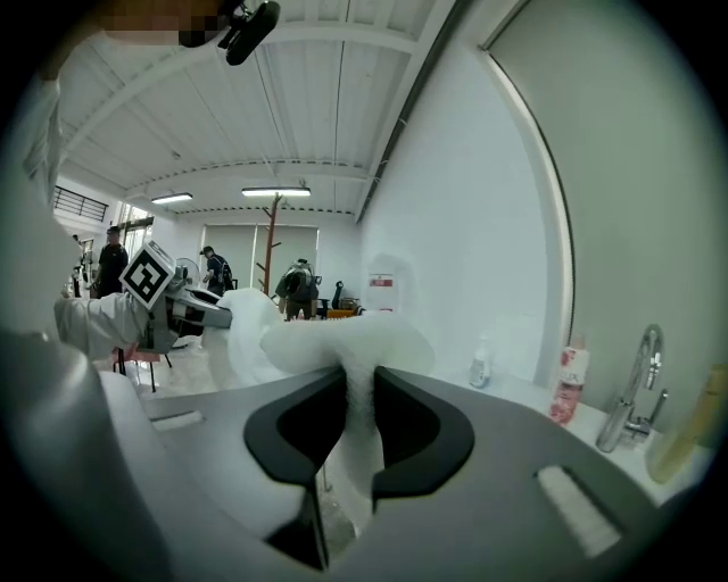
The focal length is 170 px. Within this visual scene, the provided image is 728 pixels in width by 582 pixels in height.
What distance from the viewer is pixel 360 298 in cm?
368.7

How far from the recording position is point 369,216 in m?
3.094

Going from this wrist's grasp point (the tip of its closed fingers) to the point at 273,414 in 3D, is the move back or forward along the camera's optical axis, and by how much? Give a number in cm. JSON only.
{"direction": "back", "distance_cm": 5.6}

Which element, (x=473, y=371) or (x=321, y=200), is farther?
(x=321, y=200)

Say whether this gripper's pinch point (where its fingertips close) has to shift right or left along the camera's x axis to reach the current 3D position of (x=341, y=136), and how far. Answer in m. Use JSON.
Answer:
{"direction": "left", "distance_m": 0.294}

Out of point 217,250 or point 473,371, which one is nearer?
point 473,371

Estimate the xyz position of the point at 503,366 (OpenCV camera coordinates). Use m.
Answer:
(0.439, 0.273, 0.429)

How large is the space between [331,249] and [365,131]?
2.705 metres

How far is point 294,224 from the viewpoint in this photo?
3.861 metres

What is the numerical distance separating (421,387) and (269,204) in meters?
4.505

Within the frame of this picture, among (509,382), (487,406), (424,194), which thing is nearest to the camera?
(487,406)

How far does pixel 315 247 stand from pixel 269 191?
186.2 cm

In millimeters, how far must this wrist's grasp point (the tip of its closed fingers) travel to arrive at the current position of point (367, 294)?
1304

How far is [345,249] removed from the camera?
4.026 metres

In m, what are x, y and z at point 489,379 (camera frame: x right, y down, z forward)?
(0.384, 0.304, 0.423)

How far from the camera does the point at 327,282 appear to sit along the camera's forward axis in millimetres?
3967

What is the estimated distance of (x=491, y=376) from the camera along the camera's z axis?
43.3 cm

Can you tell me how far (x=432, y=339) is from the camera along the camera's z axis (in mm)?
859

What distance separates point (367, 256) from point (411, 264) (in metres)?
1.750

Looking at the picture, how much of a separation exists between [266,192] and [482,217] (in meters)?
2.911

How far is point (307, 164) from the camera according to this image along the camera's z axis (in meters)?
2.170

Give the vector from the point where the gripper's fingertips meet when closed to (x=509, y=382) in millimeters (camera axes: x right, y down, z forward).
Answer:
(433, 249, 272)

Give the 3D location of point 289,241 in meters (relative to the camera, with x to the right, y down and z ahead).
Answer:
(-1.894, -0.991, 3.937)

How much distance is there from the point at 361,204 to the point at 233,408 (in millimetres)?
3504

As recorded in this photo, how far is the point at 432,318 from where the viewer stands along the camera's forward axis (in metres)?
0.885

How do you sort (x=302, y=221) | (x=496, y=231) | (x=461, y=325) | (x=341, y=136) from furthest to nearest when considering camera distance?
(x=302, y=221), (x=341, y=136), (x=461, y=325), (x=496, y=231)
